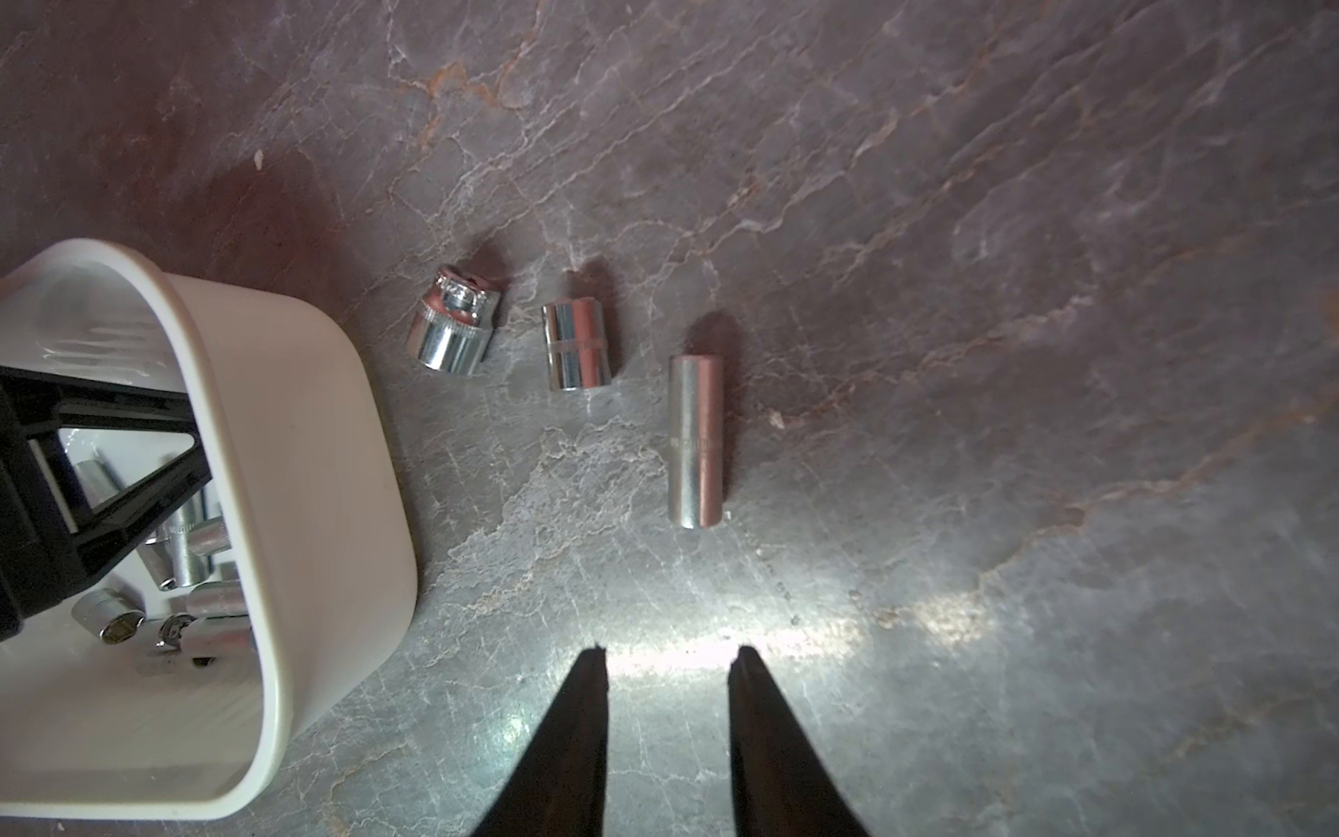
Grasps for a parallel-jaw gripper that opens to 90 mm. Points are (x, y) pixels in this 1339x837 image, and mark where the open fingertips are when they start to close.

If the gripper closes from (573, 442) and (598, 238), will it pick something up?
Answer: Yes

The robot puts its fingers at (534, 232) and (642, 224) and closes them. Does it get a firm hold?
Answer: No

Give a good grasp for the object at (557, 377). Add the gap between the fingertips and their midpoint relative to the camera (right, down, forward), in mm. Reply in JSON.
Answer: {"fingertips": [[538, 346], [645, 342]], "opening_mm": 39, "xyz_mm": [-23, -21, 155]}

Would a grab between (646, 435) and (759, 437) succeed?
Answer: Yes

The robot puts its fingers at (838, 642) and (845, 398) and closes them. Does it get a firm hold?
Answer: No

